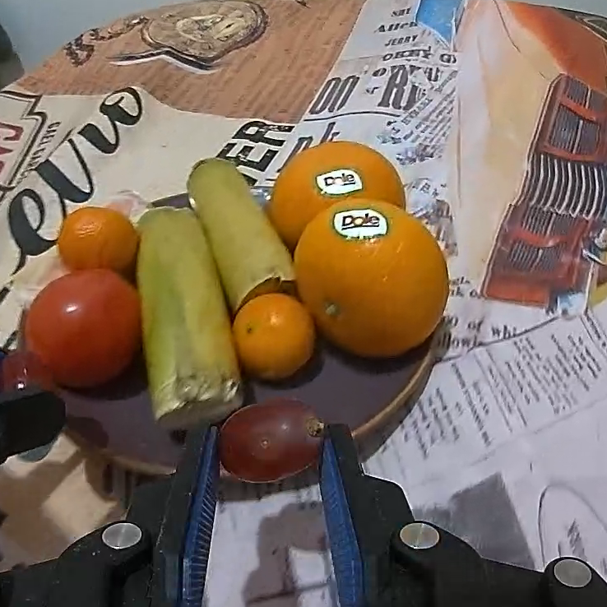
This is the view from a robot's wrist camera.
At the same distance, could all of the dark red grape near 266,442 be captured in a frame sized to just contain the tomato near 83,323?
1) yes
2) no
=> 1) yes
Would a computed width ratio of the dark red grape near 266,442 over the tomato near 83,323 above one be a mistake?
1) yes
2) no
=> 1) yes
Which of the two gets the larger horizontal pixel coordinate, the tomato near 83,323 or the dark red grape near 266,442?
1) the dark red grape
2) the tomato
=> 1) the dark red grape
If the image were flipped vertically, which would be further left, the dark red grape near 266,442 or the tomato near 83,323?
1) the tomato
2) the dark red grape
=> 1) the tomato
